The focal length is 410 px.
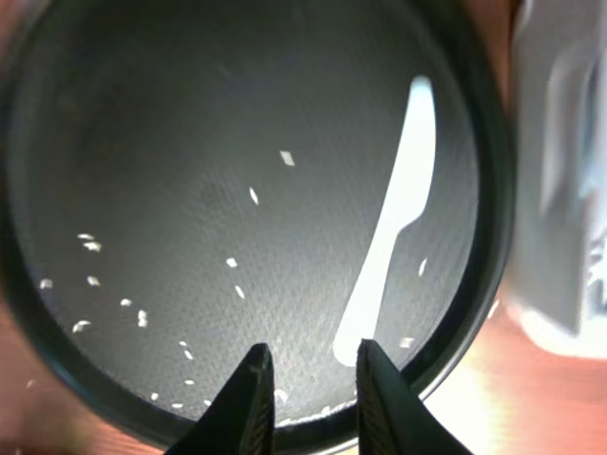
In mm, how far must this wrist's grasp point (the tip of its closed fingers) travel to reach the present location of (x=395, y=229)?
158

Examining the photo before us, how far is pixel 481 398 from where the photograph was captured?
25.0 centimetres

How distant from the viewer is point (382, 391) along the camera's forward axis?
0.07 metres

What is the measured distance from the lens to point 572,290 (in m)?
0.17

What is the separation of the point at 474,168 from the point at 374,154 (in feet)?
0.19

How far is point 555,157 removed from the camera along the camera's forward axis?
0.17m

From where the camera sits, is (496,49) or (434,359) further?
(434,359)

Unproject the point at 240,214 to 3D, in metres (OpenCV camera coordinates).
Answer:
(-0.040, -0.009, 0.268)

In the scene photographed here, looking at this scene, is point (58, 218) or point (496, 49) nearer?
point (496, 49)

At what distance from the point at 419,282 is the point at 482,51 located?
0.444ft

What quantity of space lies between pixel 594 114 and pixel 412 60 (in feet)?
0.34

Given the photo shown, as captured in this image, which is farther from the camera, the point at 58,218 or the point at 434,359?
the point at 58,218

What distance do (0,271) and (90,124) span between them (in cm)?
13.5

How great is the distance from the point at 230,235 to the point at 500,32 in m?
0.20

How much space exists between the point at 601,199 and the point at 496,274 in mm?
80

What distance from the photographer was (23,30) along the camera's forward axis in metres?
0.29

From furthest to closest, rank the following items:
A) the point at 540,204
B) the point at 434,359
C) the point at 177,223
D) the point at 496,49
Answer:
the point at 177,223
the point at 434,359
the point at 496,49
the point at 540,204

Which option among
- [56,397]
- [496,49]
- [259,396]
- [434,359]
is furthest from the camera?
[56,397]

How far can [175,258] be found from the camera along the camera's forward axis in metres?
0.28

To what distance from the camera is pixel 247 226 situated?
0.27m

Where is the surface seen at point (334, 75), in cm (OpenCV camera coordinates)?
(1.9, -9.0, 24.2)

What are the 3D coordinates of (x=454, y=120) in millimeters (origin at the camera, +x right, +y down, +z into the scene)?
(85, -60, 227)

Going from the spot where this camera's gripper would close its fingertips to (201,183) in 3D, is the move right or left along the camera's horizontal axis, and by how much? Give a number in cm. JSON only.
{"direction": "left", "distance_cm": 6.9}

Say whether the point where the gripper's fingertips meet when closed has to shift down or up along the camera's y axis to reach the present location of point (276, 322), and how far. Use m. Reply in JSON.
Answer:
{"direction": "down", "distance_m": 0.028}

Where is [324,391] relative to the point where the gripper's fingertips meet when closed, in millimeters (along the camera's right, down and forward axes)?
(11, 73, 174)

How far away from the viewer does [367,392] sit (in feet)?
0.28

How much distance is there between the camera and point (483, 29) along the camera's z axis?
223 millimetres
